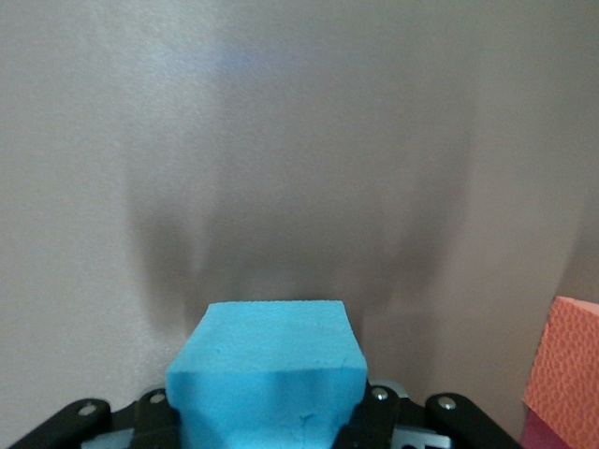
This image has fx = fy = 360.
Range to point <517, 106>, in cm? about 16.2 cm
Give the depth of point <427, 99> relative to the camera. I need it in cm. about 15.6 cm
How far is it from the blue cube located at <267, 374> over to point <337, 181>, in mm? about 87 mm
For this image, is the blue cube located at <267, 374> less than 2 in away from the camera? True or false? false
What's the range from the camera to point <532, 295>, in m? about 0.179 m
